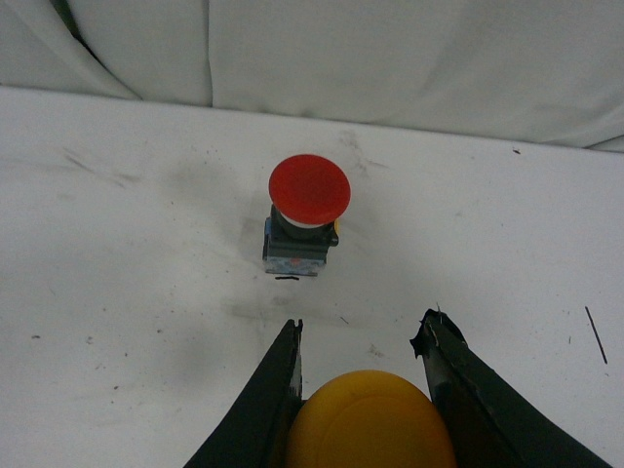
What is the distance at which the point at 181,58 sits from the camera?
237 mm

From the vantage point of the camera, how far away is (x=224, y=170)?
0.869 feet

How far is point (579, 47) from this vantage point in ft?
0.75

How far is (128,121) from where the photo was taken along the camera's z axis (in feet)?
0.89

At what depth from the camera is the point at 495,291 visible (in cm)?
26.0

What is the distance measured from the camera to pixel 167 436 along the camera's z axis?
189 mm

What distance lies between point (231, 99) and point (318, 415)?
0.25 meters

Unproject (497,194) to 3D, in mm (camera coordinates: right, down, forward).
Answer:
(143, -34, 299)

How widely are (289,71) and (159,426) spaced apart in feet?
0.71

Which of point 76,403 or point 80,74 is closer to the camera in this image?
point 76,403

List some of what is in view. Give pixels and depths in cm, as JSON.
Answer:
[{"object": "red-capped switch", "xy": [307, 209], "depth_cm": 17.6}]

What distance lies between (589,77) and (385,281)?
0.19m

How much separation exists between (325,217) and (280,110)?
5.66 inches

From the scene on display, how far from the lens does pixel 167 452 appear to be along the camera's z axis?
0.18 meters

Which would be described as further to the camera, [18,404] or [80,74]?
[80,74]

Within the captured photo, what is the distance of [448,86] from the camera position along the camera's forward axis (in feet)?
0.85

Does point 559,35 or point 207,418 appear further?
point 559,35

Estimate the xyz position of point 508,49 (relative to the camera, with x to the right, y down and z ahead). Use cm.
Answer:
(11.6, -11.3, 22.9)
